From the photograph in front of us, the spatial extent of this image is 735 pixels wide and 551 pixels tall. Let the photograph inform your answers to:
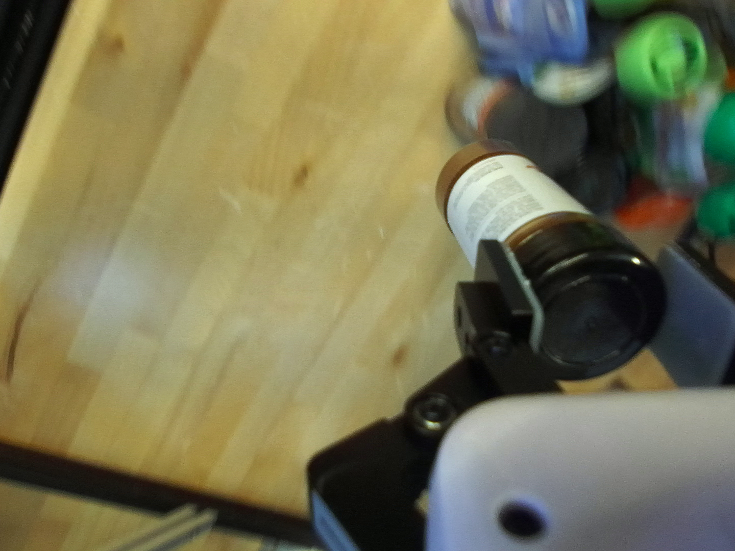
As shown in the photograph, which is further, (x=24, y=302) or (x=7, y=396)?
(x=7, y=396)

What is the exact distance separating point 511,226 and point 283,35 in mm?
229

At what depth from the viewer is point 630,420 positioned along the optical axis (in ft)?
0.284

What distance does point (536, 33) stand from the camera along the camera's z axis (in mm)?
240

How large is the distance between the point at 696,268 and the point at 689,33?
12.7 centimetres

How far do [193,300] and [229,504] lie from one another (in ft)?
0.666

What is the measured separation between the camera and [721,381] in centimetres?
12.6

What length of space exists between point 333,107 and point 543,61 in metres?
0.147

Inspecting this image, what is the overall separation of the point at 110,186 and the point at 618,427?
34.8 centimetres

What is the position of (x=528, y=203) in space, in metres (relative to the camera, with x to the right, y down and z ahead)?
(0.052, -0.023, 0.171)

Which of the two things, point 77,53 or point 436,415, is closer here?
point 436,415

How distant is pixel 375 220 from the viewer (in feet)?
1.274

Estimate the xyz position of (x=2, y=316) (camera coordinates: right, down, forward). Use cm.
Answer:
(-25.7, 2.8, 38.0)

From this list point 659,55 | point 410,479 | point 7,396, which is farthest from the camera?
point 7,396

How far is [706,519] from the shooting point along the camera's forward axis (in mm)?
67

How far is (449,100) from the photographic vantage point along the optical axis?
355mm

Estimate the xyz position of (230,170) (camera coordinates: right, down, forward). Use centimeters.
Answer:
(-9.1, -7.1, 35.8)

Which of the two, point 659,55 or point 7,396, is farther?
point 7,396

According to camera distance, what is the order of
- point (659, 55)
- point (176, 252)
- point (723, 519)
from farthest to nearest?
point (176, 252) → point (659, 55) → point (723, 519)

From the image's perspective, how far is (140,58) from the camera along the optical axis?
1.054ft

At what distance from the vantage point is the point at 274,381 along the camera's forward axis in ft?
1.432

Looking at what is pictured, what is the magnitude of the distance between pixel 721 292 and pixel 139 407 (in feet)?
1.360

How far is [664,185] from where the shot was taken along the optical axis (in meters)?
0.280
